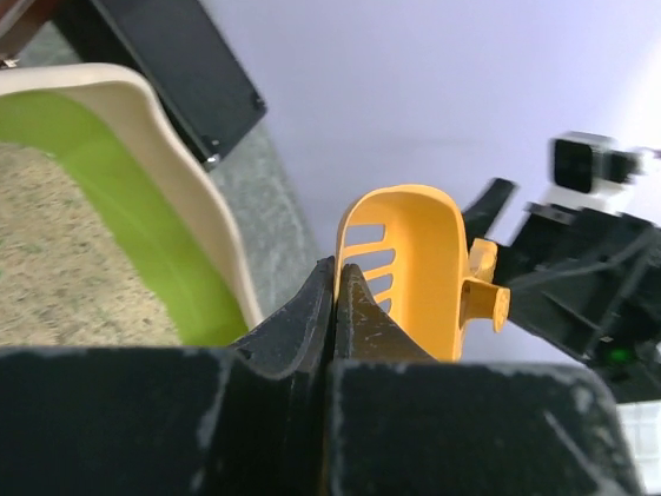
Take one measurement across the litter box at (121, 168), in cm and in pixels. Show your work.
True size ≈ 26.0 cm
Opposite edges: (24, 69), (260, 310)
Size in pixels = √((260 − 24)² + (310 − 69)²) = 337 px
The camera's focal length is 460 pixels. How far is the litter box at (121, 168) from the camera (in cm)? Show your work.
Distance from the camera = focal length × true size ÷ size in pixels = 460 × 26.0 ÷ 337 = 35.5 cm
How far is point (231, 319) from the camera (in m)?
0.441
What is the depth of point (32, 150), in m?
0.382
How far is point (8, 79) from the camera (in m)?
0.249
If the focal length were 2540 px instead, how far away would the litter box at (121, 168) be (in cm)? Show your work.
Distance from the camera = focal length × true size ÷ size in pixels = 2540 × 26.0 ÷ 337 = 196.0 cm
